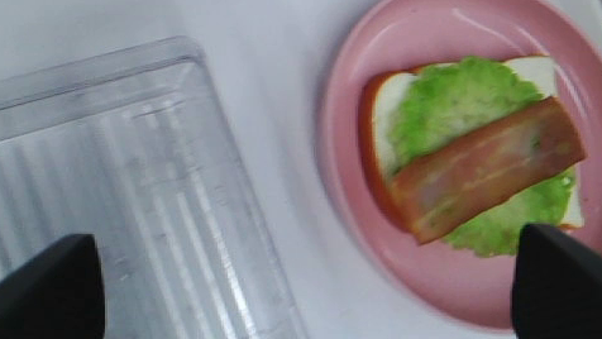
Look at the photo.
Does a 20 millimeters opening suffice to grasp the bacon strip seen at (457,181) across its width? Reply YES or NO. NO
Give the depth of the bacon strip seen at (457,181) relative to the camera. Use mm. Approximately 347 millimeters.
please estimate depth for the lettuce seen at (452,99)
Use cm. About 36.4 centimeters.
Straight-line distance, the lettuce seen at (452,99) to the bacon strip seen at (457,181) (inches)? Best guess: 1.9 inches.
